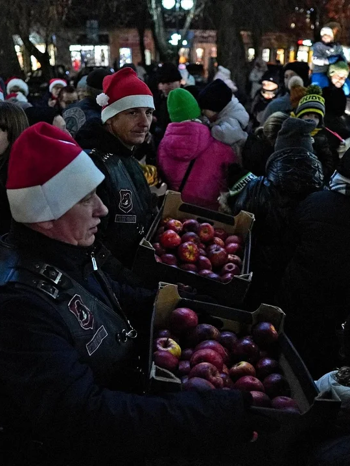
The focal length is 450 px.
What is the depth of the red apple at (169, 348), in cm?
232.2
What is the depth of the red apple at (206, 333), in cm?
243.2
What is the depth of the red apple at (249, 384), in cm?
212.9
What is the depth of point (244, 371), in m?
2.24
